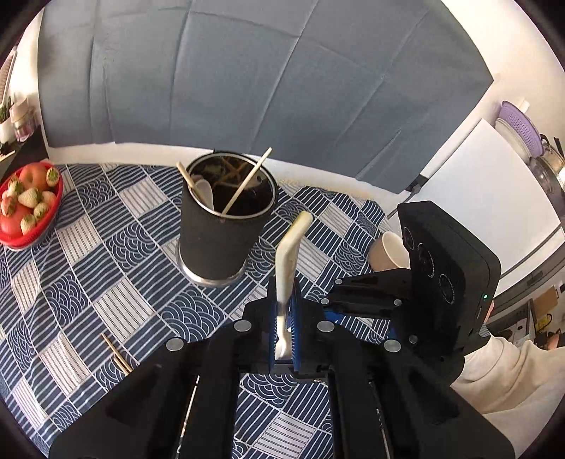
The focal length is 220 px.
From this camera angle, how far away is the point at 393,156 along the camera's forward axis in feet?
1.908

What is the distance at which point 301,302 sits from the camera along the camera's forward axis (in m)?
0.097

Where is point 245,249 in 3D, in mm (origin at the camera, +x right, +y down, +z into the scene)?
(-44, 24, 266)

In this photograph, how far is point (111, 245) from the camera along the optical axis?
10.56 inches

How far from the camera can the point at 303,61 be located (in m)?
0.325

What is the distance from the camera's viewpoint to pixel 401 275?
0.578ft

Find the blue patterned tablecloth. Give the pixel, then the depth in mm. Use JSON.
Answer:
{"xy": [106, 282], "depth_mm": 236}

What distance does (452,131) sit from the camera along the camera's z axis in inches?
19.73

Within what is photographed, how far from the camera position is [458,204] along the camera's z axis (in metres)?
0.602

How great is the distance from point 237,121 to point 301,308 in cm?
43.5

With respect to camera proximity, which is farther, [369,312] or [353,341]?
[369,312]

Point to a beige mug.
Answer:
(386, 252)

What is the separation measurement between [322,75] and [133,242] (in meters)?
0.465

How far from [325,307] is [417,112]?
576mm

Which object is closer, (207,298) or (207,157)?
(207,157)

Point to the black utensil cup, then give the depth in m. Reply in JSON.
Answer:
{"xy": [226, 226], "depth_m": 0.200}

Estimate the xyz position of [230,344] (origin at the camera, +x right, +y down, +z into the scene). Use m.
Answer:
(-0.019, 0.042, 0.070)

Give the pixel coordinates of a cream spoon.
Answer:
(287, 254)

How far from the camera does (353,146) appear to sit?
533 mm

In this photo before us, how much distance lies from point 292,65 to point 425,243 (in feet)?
1.296

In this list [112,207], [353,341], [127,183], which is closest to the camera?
[353,341]
